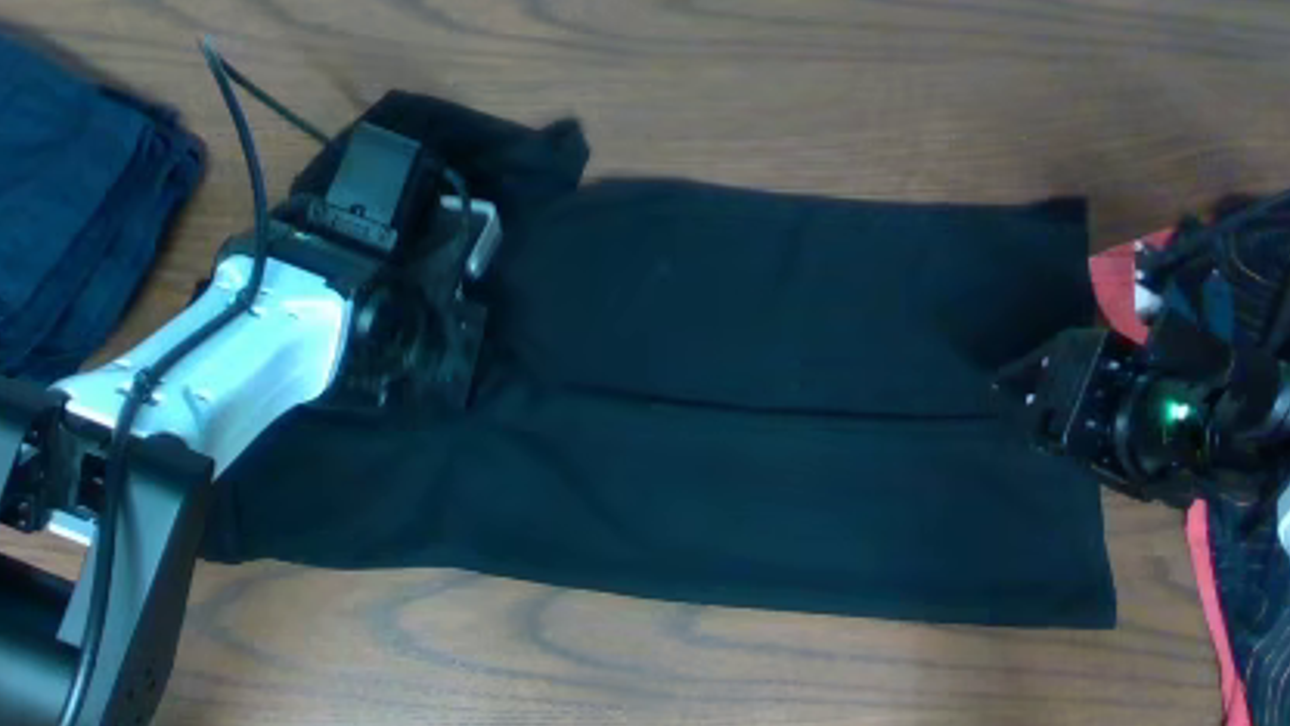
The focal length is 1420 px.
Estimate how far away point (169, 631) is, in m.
0.518
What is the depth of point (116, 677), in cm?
48.0
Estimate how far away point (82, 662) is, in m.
0.487
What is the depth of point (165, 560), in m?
0.484
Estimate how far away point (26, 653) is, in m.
0.488
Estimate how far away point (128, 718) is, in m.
0.509
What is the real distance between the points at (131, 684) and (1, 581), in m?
0.060
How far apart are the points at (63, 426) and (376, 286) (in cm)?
22.1
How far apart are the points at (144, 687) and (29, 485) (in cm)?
8.6
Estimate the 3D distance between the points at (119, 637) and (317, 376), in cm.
20.3
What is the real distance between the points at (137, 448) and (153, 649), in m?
0.074
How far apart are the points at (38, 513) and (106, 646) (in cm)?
7.4
